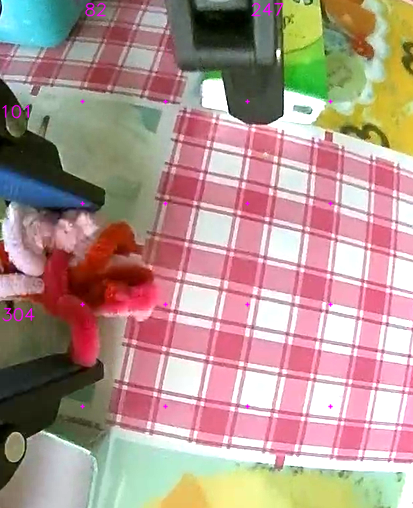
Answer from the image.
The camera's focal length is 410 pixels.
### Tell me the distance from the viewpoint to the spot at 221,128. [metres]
0.158 metres.

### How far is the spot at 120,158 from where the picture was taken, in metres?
That's 0.151 metres.

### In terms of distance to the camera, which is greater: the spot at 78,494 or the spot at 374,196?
The spot at 374,196 is the more distant one.

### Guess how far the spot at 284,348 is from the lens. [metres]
Looks like 0.140 metres.

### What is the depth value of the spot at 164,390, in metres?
Maybe 0.133 metres.

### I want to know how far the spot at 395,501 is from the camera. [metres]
Close to 0.130 metres.

